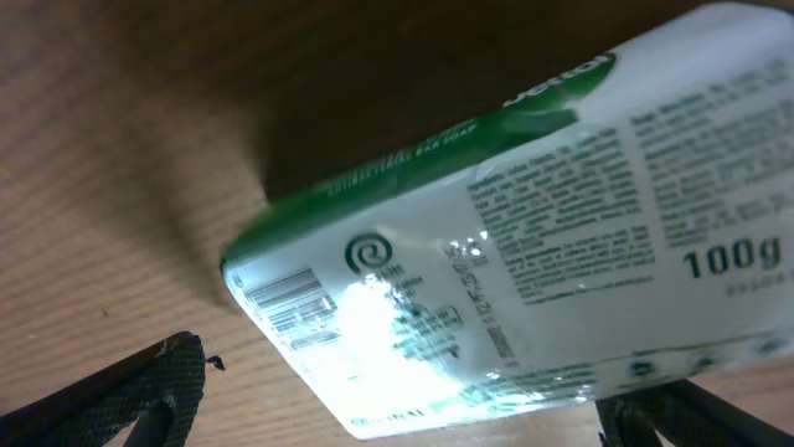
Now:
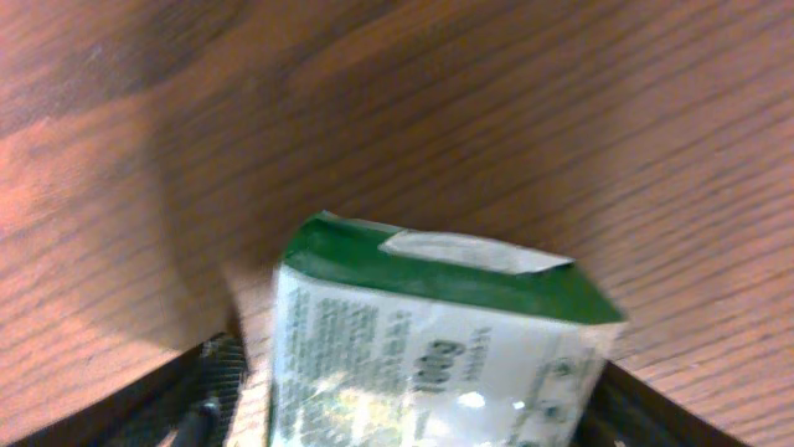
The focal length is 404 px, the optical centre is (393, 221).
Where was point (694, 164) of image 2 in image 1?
out of view
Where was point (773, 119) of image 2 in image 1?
out of view
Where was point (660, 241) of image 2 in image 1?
out of view
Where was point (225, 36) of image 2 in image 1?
out of view
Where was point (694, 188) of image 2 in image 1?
out of view
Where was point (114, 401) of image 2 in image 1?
on the gripper
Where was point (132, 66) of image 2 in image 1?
out of view
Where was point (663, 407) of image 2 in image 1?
on the gripper
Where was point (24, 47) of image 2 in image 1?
out of view
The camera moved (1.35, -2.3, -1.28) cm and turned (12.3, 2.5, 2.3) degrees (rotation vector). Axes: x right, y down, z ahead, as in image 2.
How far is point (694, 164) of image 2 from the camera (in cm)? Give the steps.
Same point in image 1: out of view, so can't triangulate
Estimated depth ~ 8.2 cm
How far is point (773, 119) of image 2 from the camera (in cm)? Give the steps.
Same point in image 1: out of view, so can't triangulate
Estimated depth ~ 8.0 cm
